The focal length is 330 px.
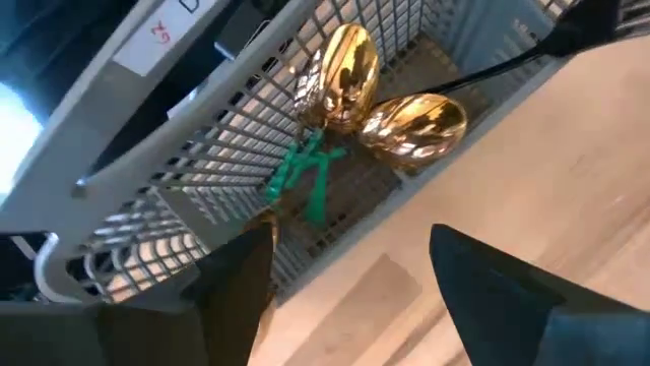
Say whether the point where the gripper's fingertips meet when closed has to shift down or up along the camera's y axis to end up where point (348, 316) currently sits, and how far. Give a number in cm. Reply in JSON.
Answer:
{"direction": "down", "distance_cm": 9.9}

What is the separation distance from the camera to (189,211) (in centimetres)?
19.4

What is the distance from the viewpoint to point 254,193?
288 mm

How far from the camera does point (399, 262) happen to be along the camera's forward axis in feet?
0.909

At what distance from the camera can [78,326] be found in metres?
0.034

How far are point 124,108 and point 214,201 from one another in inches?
4.52

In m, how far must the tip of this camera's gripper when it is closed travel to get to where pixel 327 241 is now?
0.184

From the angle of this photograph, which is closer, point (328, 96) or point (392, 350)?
point (328, 96)

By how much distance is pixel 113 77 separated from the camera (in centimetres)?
10.7

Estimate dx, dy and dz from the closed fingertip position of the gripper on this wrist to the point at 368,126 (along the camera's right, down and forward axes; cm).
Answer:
(1.2, -4.6, 5.5)

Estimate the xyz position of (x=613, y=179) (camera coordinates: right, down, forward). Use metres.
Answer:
(0.215, -0.001, 0.242)

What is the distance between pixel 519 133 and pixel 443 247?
207mm

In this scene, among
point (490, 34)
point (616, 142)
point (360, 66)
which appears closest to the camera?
point (360, 66)

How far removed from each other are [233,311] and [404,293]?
0.761 ft

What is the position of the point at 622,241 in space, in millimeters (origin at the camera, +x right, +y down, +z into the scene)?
(220, 45, 241)

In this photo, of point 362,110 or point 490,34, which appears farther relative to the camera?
point 490,34

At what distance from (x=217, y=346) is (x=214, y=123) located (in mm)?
120

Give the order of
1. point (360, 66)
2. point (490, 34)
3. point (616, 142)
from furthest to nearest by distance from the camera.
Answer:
point (616, 142)
point (490, 34)
point (360, 66)

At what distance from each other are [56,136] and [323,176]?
200 millimetres

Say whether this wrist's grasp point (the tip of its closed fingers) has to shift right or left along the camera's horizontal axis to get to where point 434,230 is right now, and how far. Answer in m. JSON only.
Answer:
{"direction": "right", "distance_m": 0.025}

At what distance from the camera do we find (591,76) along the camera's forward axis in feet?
0.807

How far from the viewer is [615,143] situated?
0.242 m

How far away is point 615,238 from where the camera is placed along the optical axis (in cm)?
24.1

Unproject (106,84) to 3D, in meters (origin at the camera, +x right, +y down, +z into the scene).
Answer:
(-0.071, -0.031, 0.107)

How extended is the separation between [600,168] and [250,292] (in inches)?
11.02

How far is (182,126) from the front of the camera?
14.8 cm
